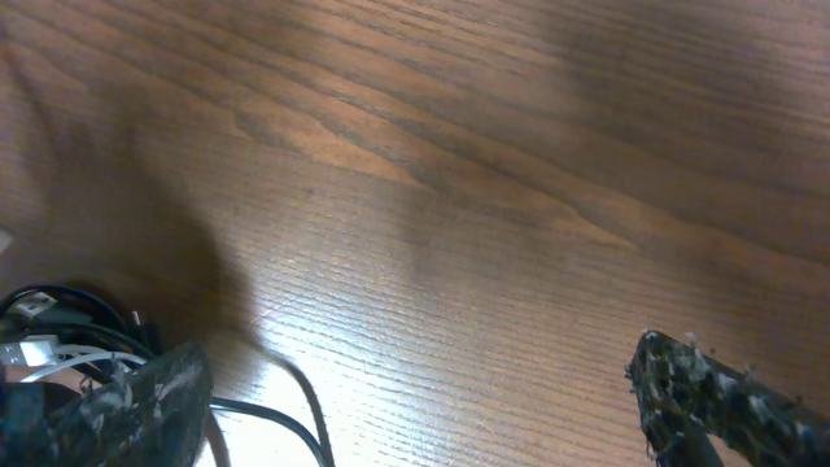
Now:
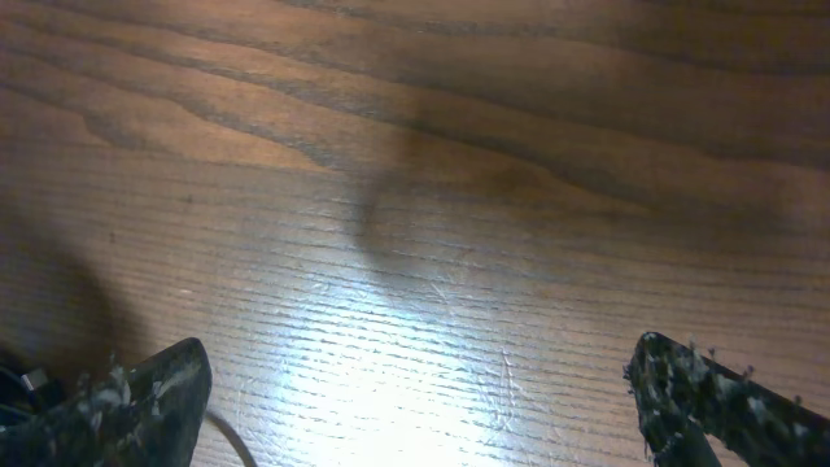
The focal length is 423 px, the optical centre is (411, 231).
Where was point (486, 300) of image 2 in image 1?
[525, 294]
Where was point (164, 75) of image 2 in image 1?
[309, 98]
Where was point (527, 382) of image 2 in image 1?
[546, 357]
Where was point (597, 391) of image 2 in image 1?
[593, 368]
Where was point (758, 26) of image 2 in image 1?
[707, 145]
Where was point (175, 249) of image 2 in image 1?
[289, 227]
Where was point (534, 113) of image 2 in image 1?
[572, 173]
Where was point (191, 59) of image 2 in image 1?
[334, 91]
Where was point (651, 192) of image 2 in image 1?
[640, 235]
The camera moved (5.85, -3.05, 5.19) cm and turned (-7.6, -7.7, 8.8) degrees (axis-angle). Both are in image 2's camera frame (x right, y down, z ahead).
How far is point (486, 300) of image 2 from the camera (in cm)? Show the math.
Same point in image 1: (525, 294)
Lens distortion: small
Corrected for the turn = (525, 294) rotated by (7.6, 7.7, -8.8) degrees = (592, 216)
Shift in x = 592 - 486 = 106 px
Pixels from centre = 592 - 411 = 181 px
Depth = (focal length * move right - pixels from centre * move ahead) / shift = (423 * 5.85 - 181 * 5.19) / 106 = (2474.55 - 939.39) / 106 = 1535.16 / 106 = 14.5 cm
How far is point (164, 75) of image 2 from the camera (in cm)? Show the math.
Same point in image 1: (309, 98)
Lens distortion: small
Corrected for the turn = (309, 98) rotated by (7.6, 7.7, -8.8) degrees = (340, 52)
Shift in x = 340 - 164 = 176 px
Pixels from centre = 340 - 411 = -71 px
Depth = (focal length * move right - pixels from centre * move ahead) / shift = (423 * 5.85 - (-71) * 5.19) / 176 = (2474.55 - (-368.49)) / 176 = 2843.04 / 176 = 16.2 cm
